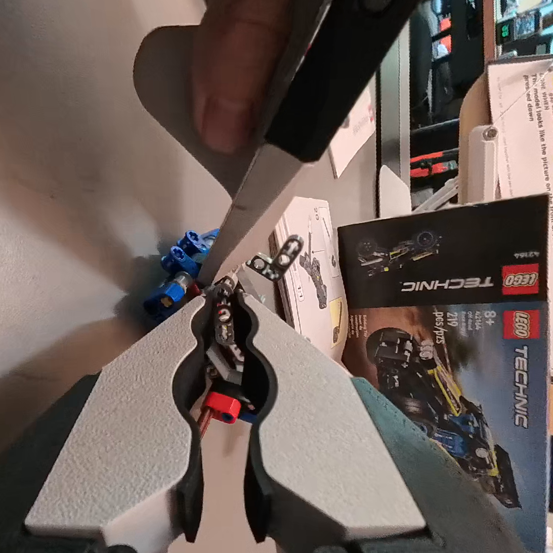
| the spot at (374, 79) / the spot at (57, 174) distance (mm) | 434 |
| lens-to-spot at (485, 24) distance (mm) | 1649 |
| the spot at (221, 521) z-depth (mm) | 194 |
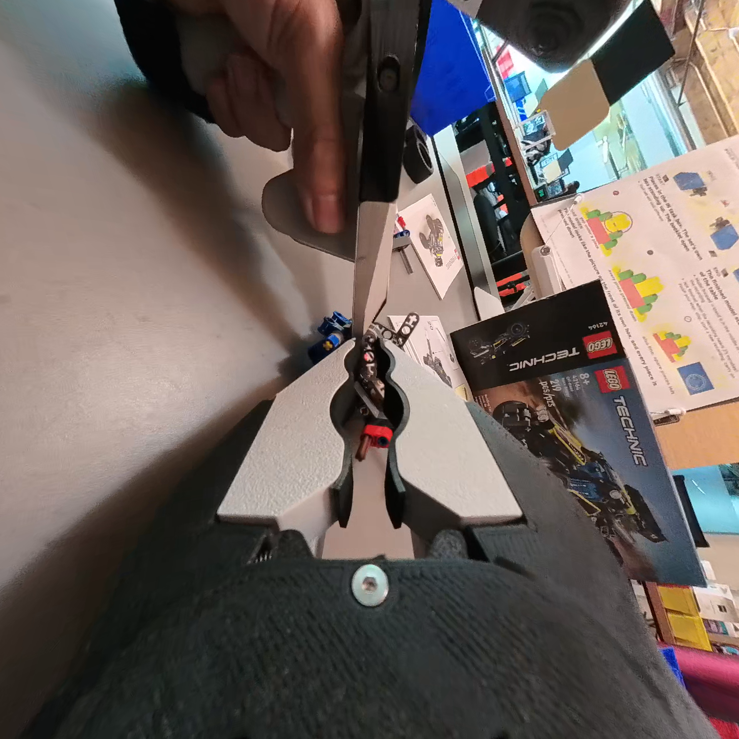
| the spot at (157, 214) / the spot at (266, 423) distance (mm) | 110 |
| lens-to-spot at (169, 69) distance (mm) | 134 |
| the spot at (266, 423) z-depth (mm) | 86 |
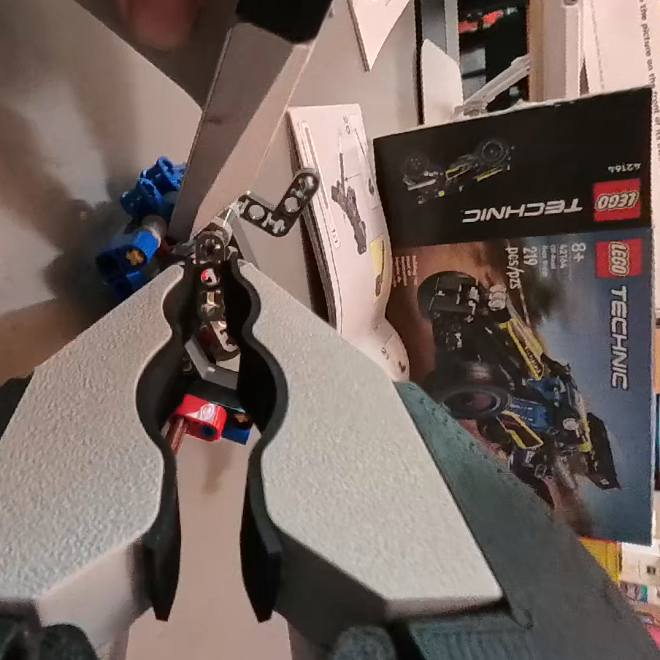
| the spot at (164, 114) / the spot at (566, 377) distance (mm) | 282 |
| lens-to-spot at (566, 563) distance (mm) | 75 |
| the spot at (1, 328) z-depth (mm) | 127 |
